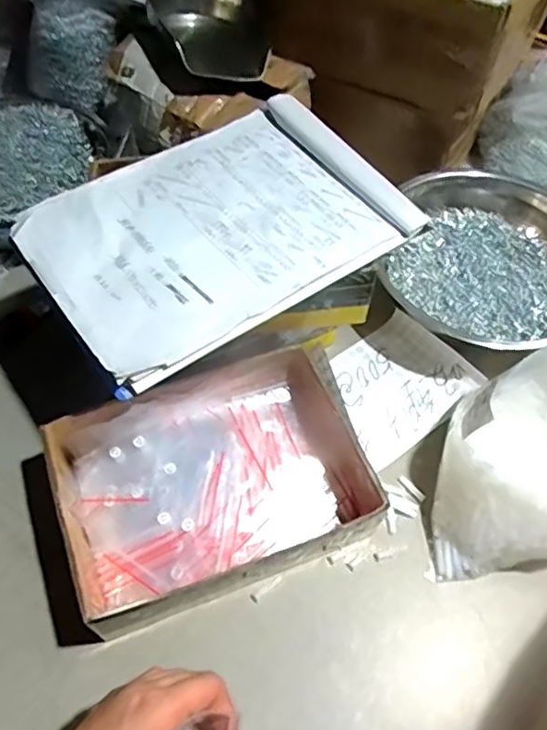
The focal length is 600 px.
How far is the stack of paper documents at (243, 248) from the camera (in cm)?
52.4
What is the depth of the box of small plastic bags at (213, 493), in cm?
52.6
